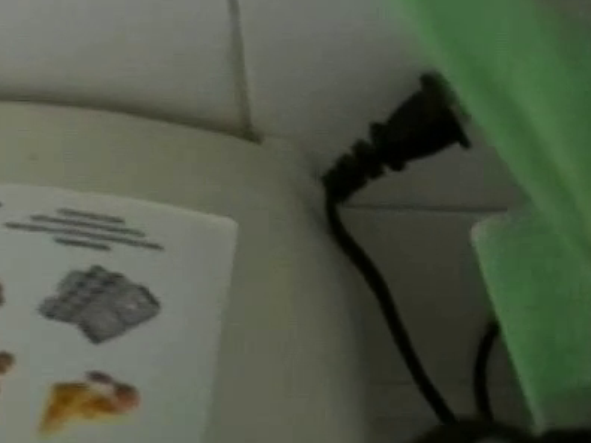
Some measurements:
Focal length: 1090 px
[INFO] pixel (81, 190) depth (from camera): 327mm
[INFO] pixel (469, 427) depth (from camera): 120mm
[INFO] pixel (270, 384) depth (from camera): 295mm
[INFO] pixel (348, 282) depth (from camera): 358mm
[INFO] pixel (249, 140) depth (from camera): 372mm
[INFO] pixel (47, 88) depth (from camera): 363mm
